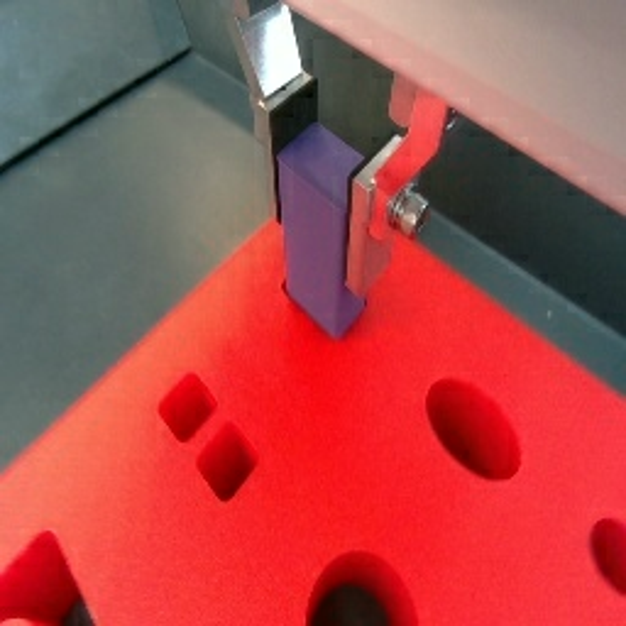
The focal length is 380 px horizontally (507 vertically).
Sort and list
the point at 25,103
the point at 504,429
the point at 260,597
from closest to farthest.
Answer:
1. the point at 260,597
2. the point at 504,429
3. the point at 25,103

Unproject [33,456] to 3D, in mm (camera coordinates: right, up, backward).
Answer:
(-104, -41, -144)

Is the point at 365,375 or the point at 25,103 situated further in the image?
the point at 25,103

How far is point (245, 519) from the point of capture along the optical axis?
0.435 feet

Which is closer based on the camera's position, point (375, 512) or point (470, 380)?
point (375, 512)

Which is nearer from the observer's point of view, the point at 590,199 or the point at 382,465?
the point at 382,465

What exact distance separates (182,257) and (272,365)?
12.6cm

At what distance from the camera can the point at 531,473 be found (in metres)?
0.139

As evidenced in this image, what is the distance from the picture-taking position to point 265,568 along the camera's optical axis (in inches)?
4.94

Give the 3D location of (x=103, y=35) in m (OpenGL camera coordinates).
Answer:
(-0.181, 0.187, -0.339)

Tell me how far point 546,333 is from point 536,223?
0.051 metres

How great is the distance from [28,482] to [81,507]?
0.023 metres

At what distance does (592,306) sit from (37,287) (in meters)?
0.347

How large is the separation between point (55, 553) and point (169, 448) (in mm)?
49

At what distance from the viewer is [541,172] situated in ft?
0.729

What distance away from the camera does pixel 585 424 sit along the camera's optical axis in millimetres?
147

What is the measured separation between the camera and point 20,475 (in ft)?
0.461

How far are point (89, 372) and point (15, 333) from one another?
0.185 ft

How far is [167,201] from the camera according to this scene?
0.281 meters

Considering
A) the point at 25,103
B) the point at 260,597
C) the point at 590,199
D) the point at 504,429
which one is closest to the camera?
the point at 260,597

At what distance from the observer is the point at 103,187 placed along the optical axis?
29.0 centimetres

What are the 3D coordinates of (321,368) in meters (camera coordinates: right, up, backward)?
(0.007, -0.017, -0.160)

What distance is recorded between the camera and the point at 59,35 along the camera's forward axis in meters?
0.322
